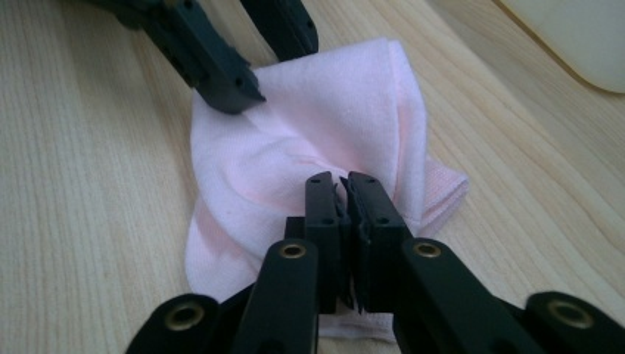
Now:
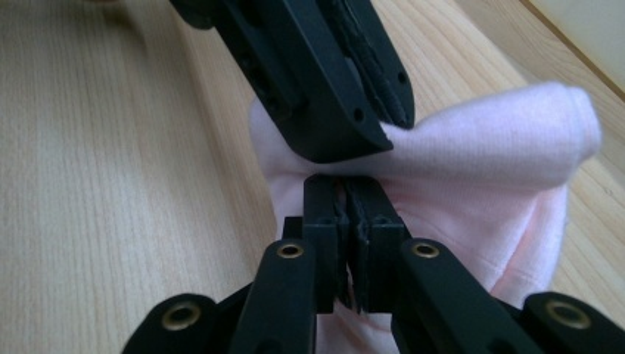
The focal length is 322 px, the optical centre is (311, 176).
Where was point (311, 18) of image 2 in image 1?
moved
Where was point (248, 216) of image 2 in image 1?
[181, 133]
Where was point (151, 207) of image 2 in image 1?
[91, 129]
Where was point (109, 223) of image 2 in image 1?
[52, 143]
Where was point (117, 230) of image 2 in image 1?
[59, 149]
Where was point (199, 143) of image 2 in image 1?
[137, 76]
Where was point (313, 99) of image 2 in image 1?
moved
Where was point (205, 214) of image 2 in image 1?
[142, 133]
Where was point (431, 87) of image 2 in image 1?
[354, 25]
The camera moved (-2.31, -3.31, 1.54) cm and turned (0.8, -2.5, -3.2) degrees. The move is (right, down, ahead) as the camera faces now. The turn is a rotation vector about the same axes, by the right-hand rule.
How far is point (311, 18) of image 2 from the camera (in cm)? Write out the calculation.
Same point in image 1: it moved, so can't triangulate
Depth ~ 6.1 cm
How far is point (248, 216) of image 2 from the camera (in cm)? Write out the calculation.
Same point in image 1: (181, 133)
Lens distortion: small
Corrected for the turn = (181, 133) rotated by (-0.8, 2.5, 3.2) degrees = (200, 132)
Disparity in y = 132 - 216 = -84 px
Pixels from centre = 132 - 176 = -44 px
Depth = (focal length * move down - pixels from centre * move ahead) / disparity = (322 * (-3.31) - (-44) * 1.54) / (-84) = (-1065.82 - (-67.76)) / (-84) = -998.06 / (-84) = 11.9 cm
